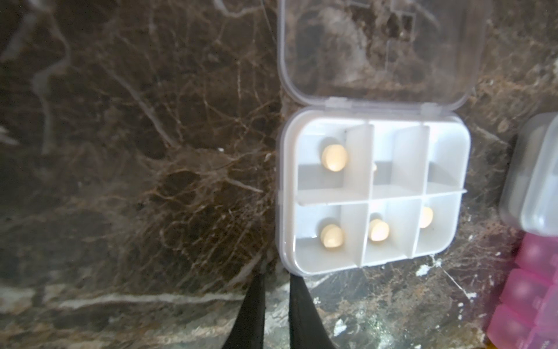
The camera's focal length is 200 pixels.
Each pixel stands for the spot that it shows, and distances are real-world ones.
[INFO] measured distance the spot at [61, 20] to the spot at [97, 330]: 4.4 inches.
[INFO] measured distance the spot at [273, 207] to the spot at [46, 70]: 3.6 inches.
[INFO] measured distance the spot at [416, 314] to the spot at [301, 246]: 4.1 inches.
[INFO] farther from lens, the spot at [416, 314] or the spot at [46, 70]: The spot at [416, 314].
[INFO] depth reading for the spot at [97, 330]: 3.3 inches.
[INFO] the spot at [301, 246] camera depth: 3.7 inches.
